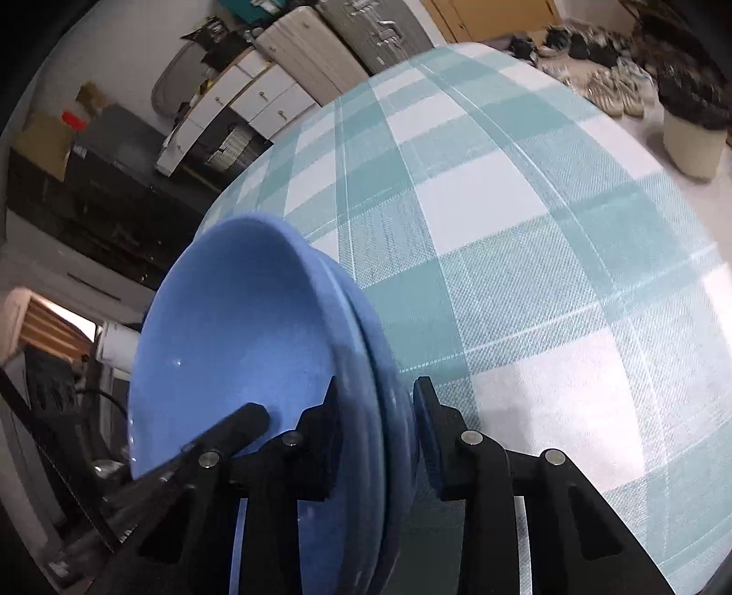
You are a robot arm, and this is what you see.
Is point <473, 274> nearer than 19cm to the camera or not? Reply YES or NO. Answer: YES
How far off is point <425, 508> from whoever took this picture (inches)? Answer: 4.7
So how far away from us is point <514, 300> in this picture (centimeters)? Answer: 13.4
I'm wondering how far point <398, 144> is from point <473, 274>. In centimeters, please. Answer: 17.1
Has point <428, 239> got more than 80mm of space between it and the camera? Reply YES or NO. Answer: YES
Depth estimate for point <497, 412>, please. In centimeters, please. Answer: 12.0
